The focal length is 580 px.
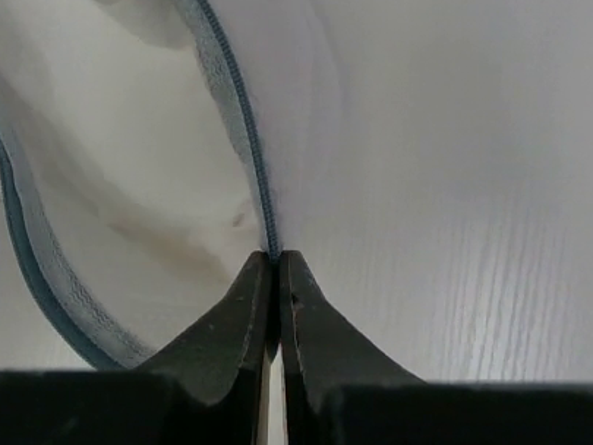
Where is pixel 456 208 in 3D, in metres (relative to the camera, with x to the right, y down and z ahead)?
(0.075, -0.007, 0.272)

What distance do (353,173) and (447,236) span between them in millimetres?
53

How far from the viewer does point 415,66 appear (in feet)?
0.897

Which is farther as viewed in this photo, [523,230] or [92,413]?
[523,230]

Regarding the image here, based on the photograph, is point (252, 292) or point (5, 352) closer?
point (252, 292)

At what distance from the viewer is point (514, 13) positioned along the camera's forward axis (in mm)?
269

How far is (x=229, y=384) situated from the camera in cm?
7.0

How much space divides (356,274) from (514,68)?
0.406 ft

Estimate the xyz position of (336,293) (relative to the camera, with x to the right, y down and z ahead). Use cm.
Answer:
(1.9, 3.3, 27.7)

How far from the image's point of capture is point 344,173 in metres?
0.276

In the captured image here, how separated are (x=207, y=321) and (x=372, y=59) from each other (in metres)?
0.209

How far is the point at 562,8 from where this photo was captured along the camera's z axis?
26.7 cm

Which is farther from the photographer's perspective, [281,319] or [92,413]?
[281,319]

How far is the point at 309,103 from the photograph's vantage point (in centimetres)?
27.7

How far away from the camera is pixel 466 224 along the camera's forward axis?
0.271 meters

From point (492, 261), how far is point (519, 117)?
0.069 meters

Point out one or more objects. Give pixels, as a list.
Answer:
- bra (101,107)

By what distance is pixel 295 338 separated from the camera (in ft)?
0.298
